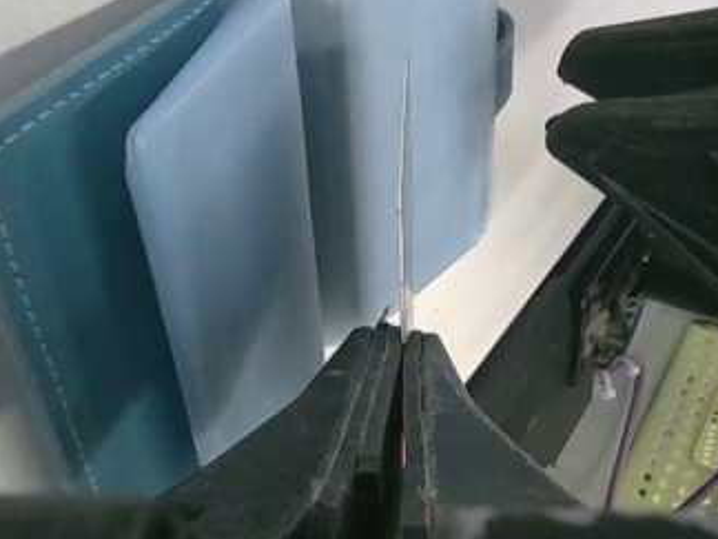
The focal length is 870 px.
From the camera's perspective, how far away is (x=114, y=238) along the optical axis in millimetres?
128

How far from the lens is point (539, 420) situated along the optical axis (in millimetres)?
430

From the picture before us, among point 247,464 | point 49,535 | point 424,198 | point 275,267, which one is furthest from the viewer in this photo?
point 424,198

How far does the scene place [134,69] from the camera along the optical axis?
0.12 m

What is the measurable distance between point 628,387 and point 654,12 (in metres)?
0.30

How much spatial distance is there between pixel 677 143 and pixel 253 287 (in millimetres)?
100

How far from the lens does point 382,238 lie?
0.20m

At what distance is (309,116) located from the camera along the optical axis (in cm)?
17.6

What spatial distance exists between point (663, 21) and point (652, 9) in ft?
0.64

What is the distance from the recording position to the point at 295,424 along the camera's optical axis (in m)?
0.10

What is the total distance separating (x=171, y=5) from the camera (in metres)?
0.13

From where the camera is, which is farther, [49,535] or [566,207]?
[566,207]

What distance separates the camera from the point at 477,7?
0.20 m

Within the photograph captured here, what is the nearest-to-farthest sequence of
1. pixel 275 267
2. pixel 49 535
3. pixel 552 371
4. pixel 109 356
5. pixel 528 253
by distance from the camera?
pixel 49 535 < pixel 109 356 < pixel 275 267 < pixel 528 253 < pixel 552 371

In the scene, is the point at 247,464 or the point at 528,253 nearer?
the point at 247,464

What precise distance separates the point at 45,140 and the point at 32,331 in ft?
0.09

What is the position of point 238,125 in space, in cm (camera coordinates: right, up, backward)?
(-1.9, 2.3, -13.8)

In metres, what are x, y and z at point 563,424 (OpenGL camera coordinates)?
(0.115, -0.087, -0.480)

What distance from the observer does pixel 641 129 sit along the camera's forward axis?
0.19m

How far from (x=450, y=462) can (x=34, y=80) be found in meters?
0.09

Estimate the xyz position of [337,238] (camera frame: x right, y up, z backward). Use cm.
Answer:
(-0.4, 0.7, -19.5)

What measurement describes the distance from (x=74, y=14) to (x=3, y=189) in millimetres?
37

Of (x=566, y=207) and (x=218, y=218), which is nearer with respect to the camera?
(x=218, y=218)
